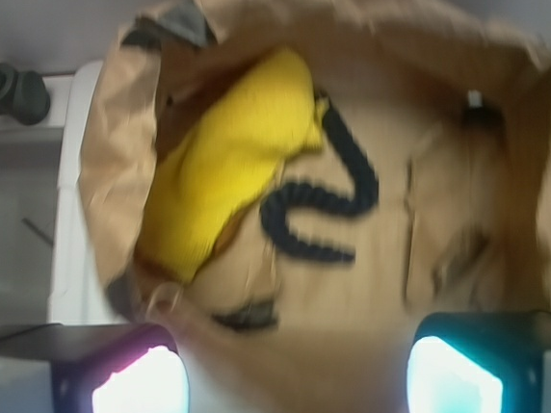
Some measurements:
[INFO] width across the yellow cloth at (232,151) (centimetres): 6.9
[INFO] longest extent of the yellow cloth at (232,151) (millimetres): 176
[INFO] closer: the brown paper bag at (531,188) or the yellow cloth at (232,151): brown paper bag
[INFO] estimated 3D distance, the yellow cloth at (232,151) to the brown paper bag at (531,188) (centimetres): 18.4
